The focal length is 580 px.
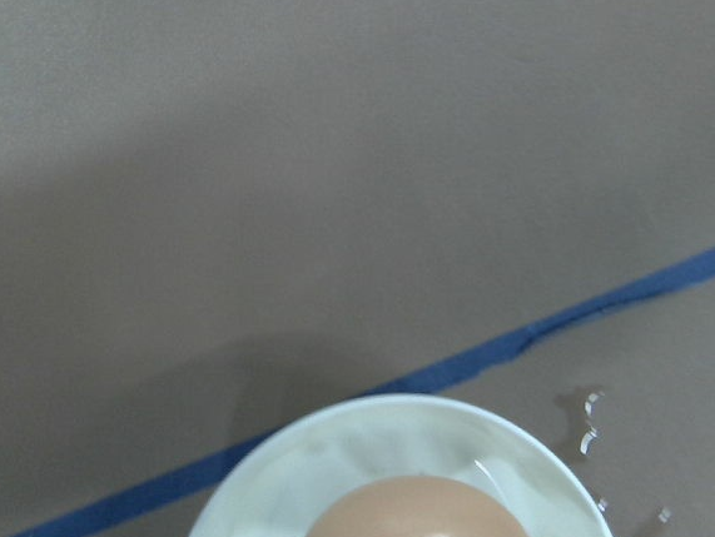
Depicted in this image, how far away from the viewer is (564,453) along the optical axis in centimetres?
20.3

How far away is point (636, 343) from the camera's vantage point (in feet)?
0.677

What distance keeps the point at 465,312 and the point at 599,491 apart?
77mm

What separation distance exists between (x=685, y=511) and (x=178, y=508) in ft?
0.577

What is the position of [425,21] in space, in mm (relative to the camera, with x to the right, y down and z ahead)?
(25, -93, 217)

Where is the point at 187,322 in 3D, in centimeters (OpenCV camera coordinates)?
(-6.0, 1.9, 20.7)

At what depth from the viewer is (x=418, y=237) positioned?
21.0 cm

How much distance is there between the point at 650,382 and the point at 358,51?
6.31 inches

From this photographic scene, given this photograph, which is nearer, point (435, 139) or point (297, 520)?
point (297, 520)

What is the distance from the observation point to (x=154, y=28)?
8.57 inches

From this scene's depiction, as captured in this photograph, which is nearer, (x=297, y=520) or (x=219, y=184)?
(x=297, y=520)

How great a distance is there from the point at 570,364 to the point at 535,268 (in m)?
0.036

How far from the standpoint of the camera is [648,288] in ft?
0.682

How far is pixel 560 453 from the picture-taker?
0.203 meters

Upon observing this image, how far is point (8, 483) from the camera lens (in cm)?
20.3

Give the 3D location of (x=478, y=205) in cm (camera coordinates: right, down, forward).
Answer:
(4.4, -2.3, 21.1)

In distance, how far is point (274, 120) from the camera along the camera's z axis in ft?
0.703

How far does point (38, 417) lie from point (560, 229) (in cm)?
19.5

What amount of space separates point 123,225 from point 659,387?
0.200 meters

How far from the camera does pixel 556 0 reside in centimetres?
21.8
